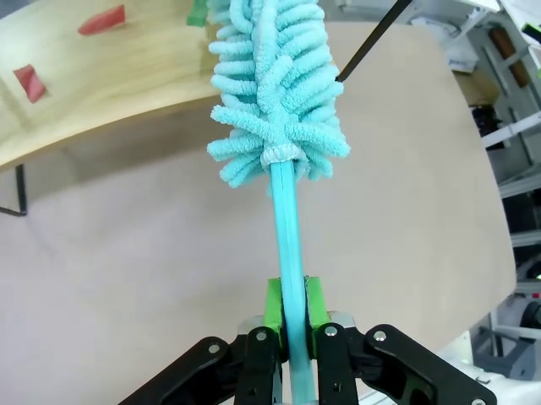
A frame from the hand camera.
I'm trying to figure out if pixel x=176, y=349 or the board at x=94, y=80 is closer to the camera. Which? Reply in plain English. Between pixel x=176, y=349 and the board at x=94, y=80, the lens is nearest to the board at x=94, y=80.
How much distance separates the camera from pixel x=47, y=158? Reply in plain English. The picture puts pixel x=47, y=158 at a depth of 342 mm.
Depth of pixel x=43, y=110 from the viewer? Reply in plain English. The range from the camera to pixel x=43, y=110 is 203 mm.
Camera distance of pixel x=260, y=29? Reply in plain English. The range from the camera to pixel x=260, y=29 is 106 mm.
